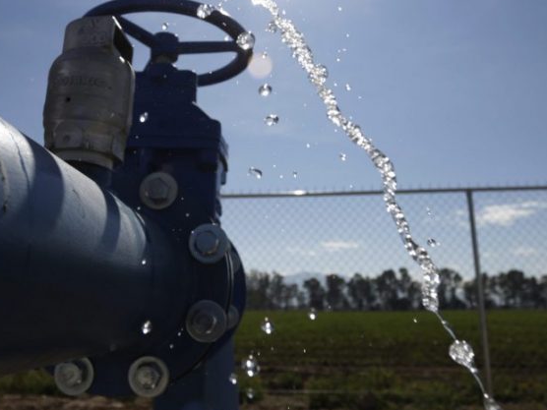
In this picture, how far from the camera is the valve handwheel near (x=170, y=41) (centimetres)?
134.9 centimetres
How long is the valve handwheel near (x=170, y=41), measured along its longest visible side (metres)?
0.300 metres
